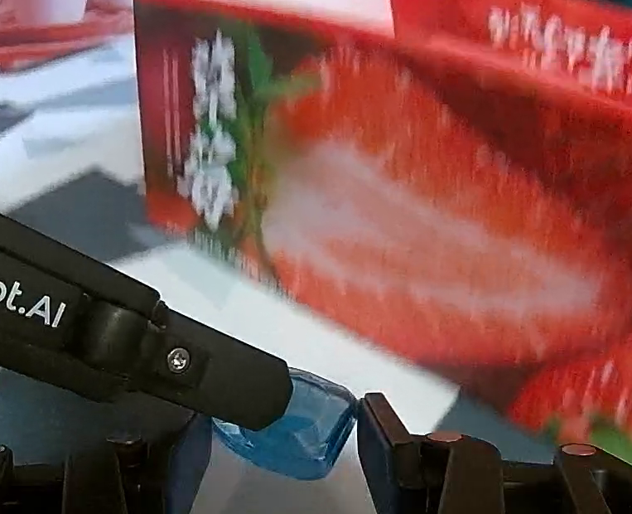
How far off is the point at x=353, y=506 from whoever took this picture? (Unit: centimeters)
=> 19.2
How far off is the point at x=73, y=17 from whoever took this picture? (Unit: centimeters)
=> 89.4
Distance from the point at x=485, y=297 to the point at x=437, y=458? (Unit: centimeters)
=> 11.6
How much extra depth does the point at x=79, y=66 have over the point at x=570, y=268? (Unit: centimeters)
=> 39.8
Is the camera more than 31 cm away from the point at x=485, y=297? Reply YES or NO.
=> NO
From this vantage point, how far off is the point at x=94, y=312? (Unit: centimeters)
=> 8.9
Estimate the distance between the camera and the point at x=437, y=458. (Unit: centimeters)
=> 10.1
